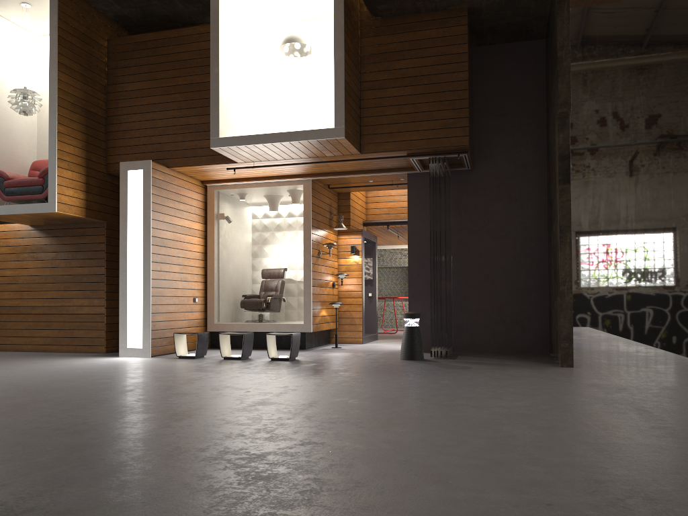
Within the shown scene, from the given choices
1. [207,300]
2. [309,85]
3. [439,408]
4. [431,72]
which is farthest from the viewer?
[207,300]

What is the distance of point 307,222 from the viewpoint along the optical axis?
1046 centimetres

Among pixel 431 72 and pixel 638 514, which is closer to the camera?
pixel 638 514

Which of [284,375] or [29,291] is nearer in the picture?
[284,375]

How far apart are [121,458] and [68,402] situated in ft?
7.19

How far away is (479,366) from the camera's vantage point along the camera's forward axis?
770cm

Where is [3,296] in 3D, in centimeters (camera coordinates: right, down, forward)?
(-605, 16, 1059)

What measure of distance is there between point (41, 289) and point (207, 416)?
739cm

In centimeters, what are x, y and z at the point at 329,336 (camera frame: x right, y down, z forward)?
(-29, 98, 1204)

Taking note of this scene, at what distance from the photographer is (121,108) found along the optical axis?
10.0m

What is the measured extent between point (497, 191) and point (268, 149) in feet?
12.5

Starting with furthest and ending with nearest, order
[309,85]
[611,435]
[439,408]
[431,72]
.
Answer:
[309,85]
[431,72]
[439,408]
[611,435]

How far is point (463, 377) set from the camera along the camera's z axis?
6.61 m

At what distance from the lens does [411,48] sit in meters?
8.75

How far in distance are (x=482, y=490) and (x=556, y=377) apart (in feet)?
14.1

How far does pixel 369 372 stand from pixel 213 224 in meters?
5.15

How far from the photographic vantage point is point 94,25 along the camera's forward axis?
983 cm

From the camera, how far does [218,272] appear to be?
36.2 ft

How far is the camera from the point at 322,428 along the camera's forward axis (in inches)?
156

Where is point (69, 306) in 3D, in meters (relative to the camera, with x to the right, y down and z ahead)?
(-4.71, 0.33, 10.22)

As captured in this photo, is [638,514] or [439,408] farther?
[439,408]

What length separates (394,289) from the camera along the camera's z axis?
67.7 feet

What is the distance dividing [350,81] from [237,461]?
652 cm
